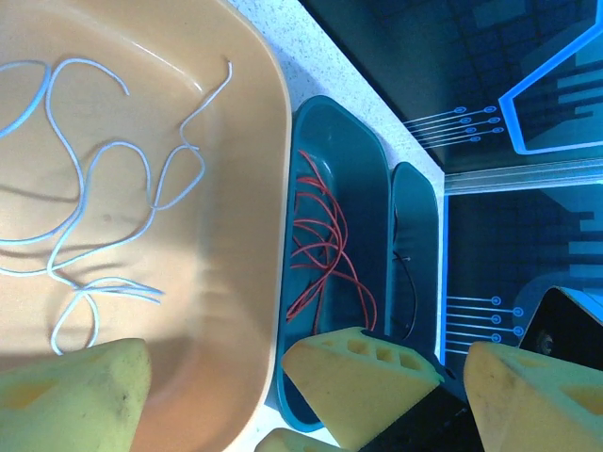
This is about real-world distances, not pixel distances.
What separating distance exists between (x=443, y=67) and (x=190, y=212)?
38.7cm

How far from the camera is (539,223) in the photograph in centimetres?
72.5

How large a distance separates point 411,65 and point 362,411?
0.44m

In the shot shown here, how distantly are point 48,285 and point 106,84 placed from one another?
114mm

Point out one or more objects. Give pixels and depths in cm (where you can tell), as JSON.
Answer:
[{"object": "red cable", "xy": [337, 248]}, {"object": "thin black cable", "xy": [415, 295]}, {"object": "teal tray", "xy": [353, 141], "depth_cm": 35.3}]

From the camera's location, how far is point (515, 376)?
0.07 m

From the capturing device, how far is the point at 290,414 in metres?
0.23

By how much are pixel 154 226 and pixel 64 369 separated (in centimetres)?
16.5

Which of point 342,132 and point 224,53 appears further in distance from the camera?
point 342,132

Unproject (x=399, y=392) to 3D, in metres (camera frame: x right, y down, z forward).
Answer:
(0.040, 0.068, 0.149)

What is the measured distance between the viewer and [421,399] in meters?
0.15

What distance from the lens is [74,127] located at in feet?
0.63

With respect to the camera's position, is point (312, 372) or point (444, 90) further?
point (444, 90)

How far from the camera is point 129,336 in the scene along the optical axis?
212mm

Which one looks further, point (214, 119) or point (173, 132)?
point (214, 119)

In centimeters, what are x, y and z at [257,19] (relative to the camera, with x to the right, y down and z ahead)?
(-3.8, -18.1, 31.9)

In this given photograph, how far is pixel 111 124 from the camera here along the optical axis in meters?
0.21

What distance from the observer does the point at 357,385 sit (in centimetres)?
15.2
